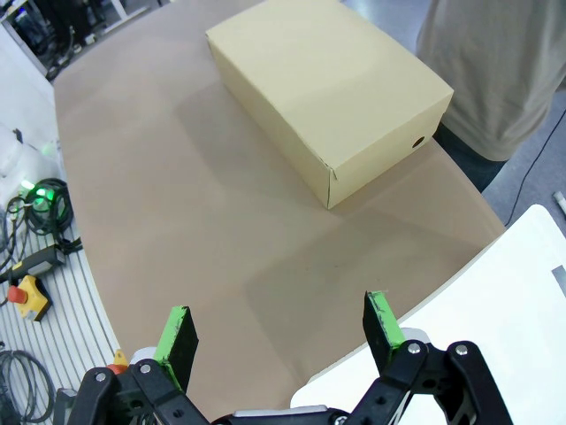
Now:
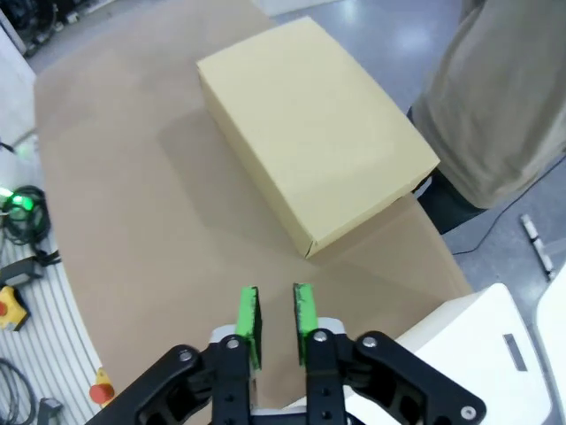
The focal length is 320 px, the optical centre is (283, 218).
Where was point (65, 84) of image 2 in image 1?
[85, 79]
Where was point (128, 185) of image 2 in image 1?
[146, 157]
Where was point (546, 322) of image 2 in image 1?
out of view
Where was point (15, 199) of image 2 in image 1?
[38, 191]
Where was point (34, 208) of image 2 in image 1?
[56, 198]
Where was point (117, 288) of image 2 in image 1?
[134, 256]
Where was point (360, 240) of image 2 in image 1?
[385, 187]
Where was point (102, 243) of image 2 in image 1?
[120, 213]
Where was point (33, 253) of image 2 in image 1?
[55, 242]
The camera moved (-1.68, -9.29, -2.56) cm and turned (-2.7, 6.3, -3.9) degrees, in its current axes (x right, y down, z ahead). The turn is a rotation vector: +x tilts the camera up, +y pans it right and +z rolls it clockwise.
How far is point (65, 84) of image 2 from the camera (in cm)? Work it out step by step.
Same point in image 1: (85, 79)
Lens distortion: too large to triangulate
Depth by eye: about 59.6 cm
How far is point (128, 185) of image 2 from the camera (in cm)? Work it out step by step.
Same point in image 1: (146, 157)
Lens distortion: too large to triangulate
Depth by eye: about 51.6 cm
